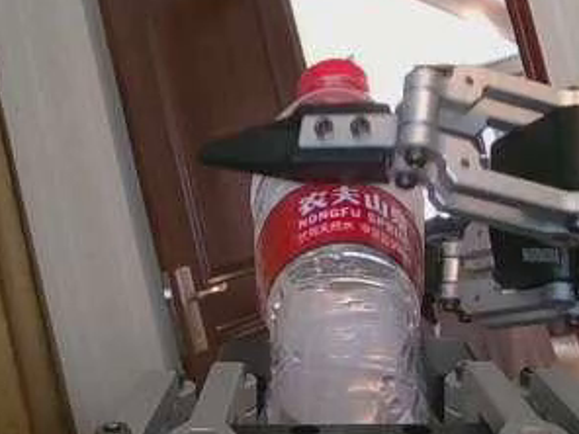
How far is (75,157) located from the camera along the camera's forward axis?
7.405 feet

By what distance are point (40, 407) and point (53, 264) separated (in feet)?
2.177

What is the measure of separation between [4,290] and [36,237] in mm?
448

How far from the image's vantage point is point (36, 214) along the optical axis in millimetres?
2363

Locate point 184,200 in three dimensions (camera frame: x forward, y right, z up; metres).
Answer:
(2.175, -0.294, 0.049)

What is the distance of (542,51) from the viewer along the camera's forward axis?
7.347 feet

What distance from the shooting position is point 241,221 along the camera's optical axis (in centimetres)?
230.5

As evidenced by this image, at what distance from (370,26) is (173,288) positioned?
1.258 metres

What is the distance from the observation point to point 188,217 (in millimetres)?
2174

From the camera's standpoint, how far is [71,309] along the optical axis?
7.626 ft

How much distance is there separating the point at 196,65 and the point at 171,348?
842 mm

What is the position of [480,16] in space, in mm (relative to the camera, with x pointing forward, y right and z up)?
(2446, 615, 649)

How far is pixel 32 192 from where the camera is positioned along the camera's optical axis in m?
2.358

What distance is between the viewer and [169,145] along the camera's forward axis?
2171 mm
